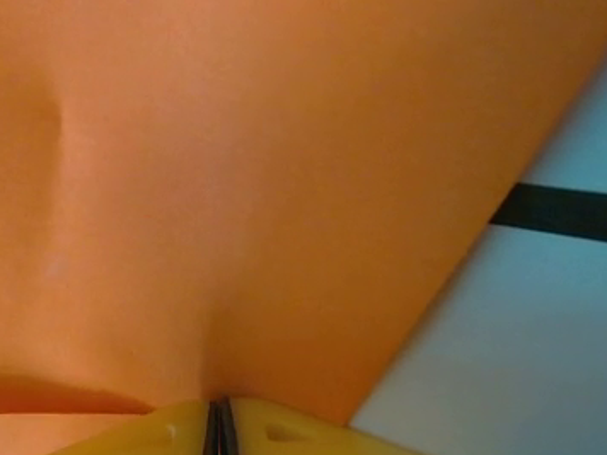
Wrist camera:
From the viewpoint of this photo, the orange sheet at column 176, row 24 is 2.7 inches away.
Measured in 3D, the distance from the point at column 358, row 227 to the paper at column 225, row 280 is 0.7 inches.
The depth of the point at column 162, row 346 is 3.6 inches.
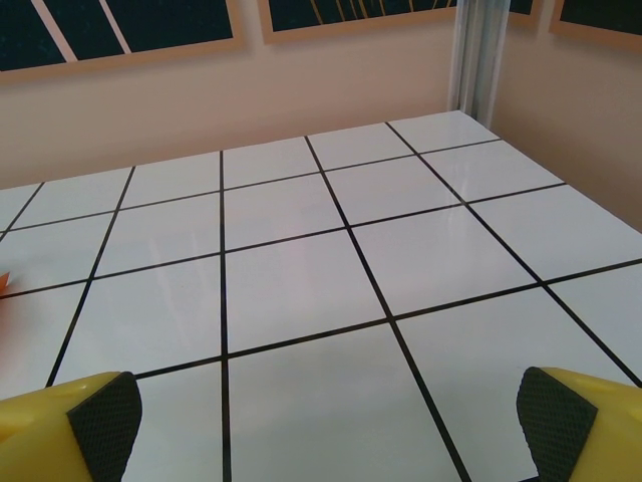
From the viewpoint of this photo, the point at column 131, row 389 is 3.6 inches away.
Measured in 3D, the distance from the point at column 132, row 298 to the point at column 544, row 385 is 10.3 inches.
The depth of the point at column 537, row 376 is 3.4 inches.
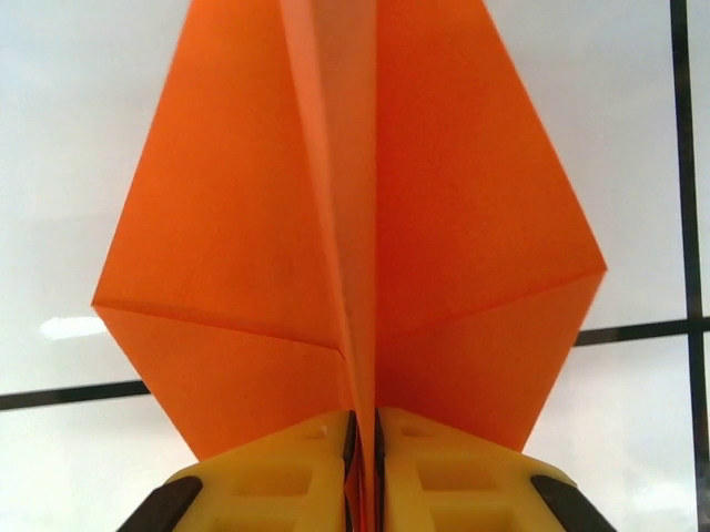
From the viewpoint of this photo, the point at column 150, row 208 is 3.8 inches away.
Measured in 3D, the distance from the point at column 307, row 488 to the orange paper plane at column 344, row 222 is 2.1 inches.
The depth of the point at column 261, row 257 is 3.8 inches.
